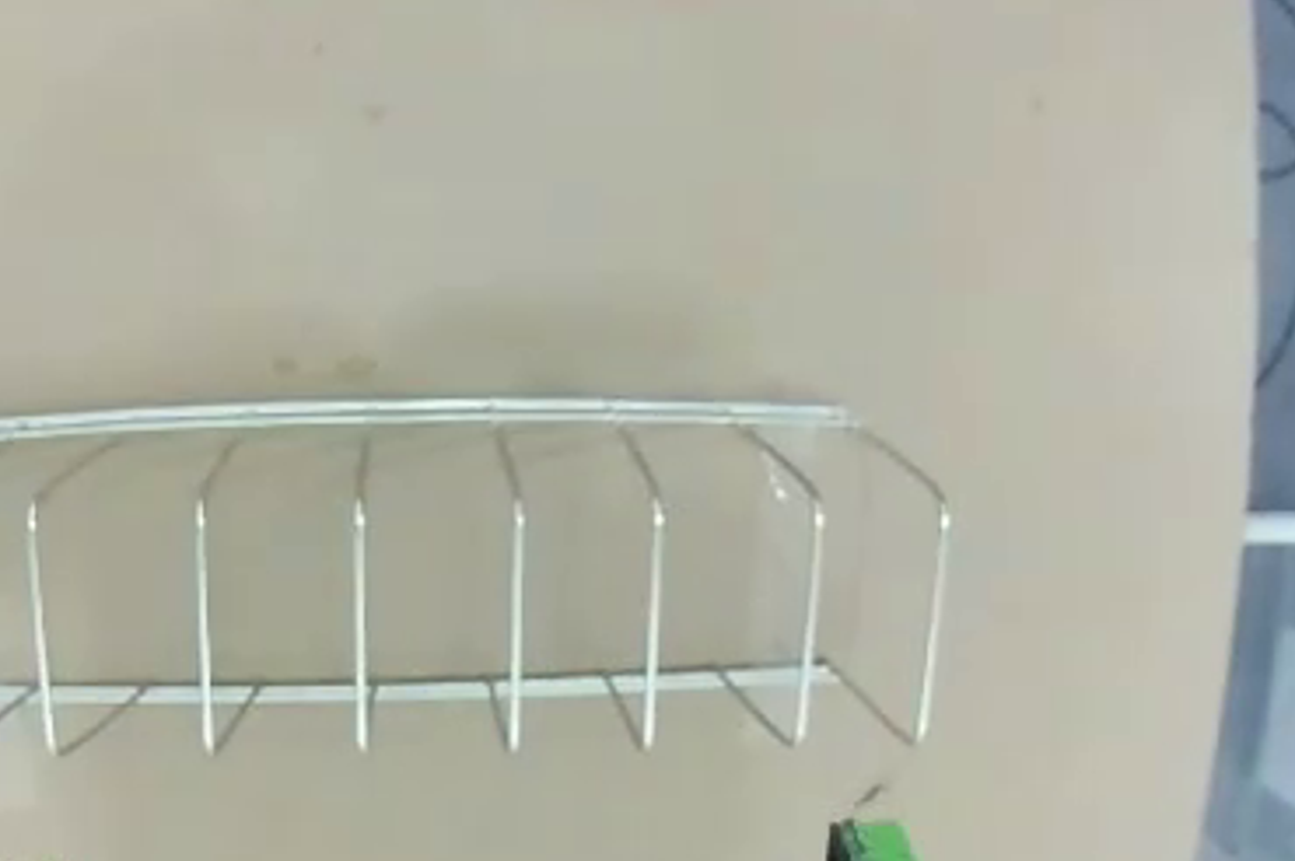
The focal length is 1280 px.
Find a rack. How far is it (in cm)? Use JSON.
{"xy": [456, 442], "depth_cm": 39.1}
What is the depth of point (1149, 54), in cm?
36.6
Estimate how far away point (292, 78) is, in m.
0.361
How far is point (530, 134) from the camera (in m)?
0.368
